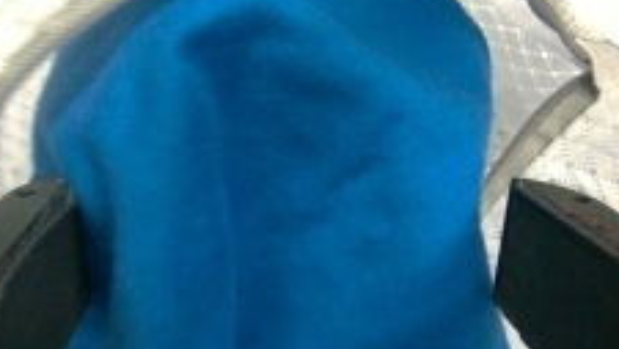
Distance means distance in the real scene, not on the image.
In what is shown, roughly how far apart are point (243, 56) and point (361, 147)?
0.02 meters

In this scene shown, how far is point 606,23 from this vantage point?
0.26 metres

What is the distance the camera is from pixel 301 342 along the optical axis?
0.09 metres

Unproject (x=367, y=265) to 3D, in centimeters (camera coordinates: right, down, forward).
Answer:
(0.9, 1.4, 9.4)

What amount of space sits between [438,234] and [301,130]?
0.03 metres

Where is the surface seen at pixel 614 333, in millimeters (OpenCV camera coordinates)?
(35, 19, 75)

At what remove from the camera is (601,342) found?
0.252ft

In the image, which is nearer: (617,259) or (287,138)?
(617,259)

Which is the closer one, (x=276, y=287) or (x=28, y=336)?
(x=28, y=336)

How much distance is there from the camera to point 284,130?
9.6 cm

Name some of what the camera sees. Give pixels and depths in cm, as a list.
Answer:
- blue cloth [270,232]: 9.4 cm

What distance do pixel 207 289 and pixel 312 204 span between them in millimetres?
22

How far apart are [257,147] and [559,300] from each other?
4.8 cm

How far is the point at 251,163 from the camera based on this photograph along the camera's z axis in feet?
0.31

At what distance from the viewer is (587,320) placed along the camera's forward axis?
0.08 metres

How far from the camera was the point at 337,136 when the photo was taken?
9.6 centimetres

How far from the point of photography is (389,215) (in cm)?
9.5

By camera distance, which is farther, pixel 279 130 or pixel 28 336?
pixel 279 130
